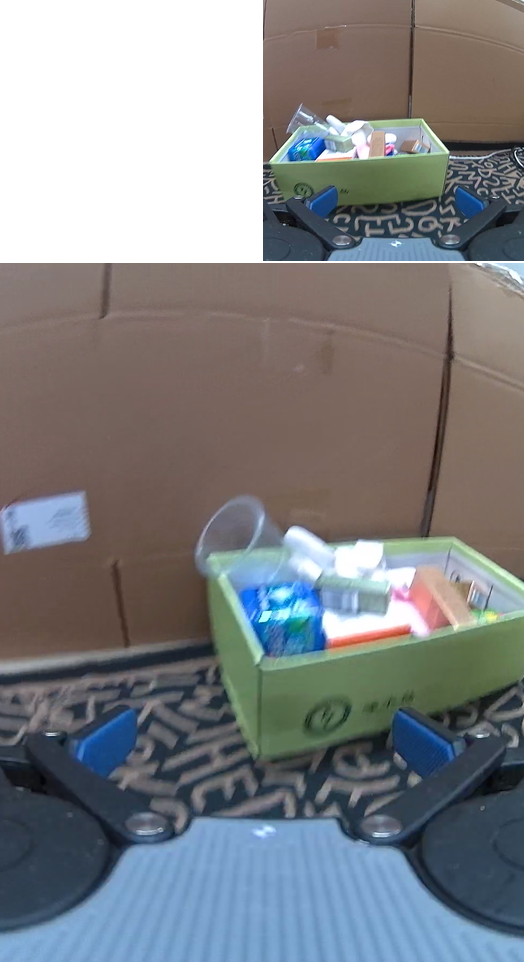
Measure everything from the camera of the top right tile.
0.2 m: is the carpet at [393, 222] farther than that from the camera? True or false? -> true
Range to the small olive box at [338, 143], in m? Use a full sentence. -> The camera is separated from the small olive box at [338, 143] by 0.31 m.
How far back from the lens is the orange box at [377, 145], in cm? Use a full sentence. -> The estimated depth of the orange box at [377, 145] from the camera is 29 cm.
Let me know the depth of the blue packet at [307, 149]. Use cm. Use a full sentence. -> Looking through the camera, the blue packet at [307, 149] is about 29 cm away.
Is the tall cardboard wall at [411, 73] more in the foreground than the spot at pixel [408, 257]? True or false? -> false
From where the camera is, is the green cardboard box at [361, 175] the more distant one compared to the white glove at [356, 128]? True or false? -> false
